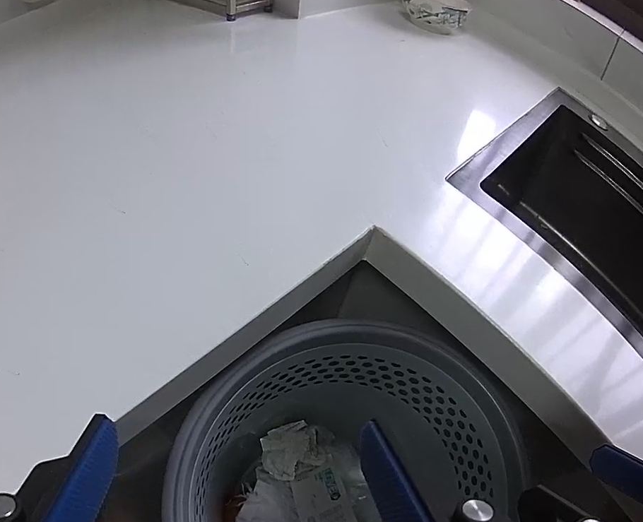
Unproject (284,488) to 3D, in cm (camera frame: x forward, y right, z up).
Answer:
(40.4, -3.2, -23.4)

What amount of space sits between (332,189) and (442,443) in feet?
0.801

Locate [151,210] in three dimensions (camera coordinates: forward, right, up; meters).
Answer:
(0.279, -0.115, 0.037)

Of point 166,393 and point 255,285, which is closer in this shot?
point 166,393

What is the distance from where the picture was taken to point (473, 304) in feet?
0.902

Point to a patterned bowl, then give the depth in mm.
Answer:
(436, 8), 564 mm

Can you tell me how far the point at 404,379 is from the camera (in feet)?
1.169

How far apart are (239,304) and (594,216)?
61.5 centimetres

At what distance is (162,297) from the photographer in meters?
0.237

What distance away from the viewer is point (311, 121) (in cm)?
37.5

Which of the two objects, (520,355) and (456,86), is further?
(456,86)

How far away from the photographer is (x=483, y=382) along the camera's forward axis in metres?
0.308

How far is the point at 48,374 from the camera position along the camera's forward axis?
7.61 inches

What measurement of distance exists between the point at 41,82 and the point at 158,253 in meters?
0.314

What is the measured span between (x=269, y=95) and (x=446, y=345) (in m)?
0.274

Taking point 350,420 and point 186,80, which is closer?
point 186,80

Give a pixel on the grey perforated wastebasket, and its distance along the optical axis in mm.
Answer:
(466,403), 325 mm

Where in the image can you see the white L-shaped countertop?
[99,191]

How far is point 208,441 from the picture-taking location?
0.909 ft

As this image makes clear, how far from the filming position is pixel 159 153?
0.319 metres
